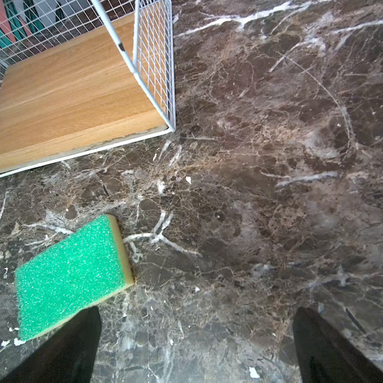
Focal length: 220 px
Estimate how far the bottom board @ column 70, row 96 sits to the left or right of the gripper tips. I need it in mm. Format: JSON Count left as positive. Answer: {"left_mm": 163}
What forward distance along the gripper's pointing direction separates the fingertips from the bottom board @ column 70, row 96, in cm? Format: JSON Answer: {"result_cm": 25.6}
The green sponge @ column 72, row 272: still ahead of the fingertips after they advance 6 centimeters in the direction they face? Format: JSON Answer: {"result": true}
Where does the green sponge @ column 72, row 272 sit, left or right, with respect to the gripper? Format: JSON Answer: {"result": "left"}
